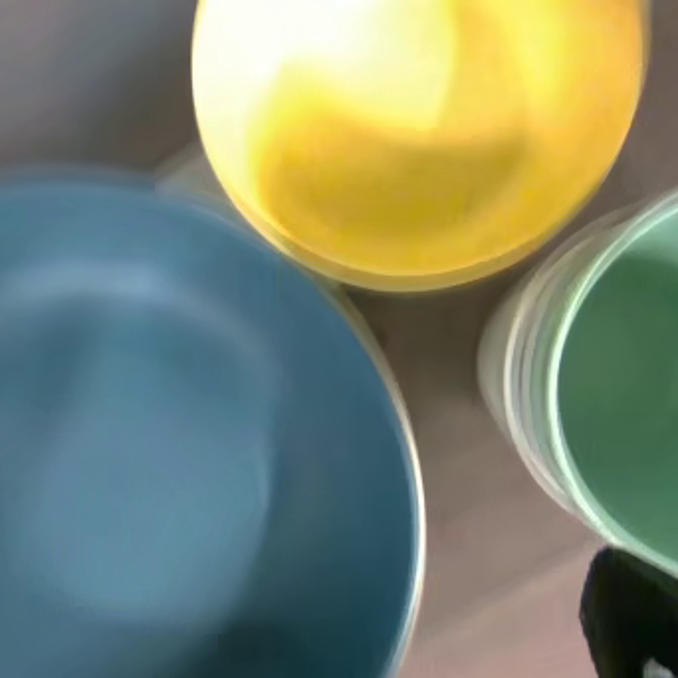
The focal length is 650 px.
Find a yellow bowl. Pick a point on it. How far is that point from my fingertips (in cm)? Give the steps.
Where the fingertips would meet: pixel (278, 586), depth: about 9.5 cm
Yellow bowl: pixel (415, 119), depth: about 22.4 cm
Ahead = object depth - fingertip depth = 22.4 - 9.5 = 12.9 cm
Right of the fingertips: about 4.7 cm
Down from the fingertips: about -11.7 cm
Distance = sqrt(ahead^2 + right^2 + down^2) = sqrt(12.9^2 + 4.7^2 + (-11.7)^2) = 18.0 cm
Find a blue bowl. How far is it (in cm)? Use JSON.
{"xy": [68, 397], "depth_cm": 23.0}
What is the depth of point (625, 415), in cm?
22.9
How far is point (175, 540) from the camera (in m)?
0.23
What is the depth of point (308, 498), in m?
0.22
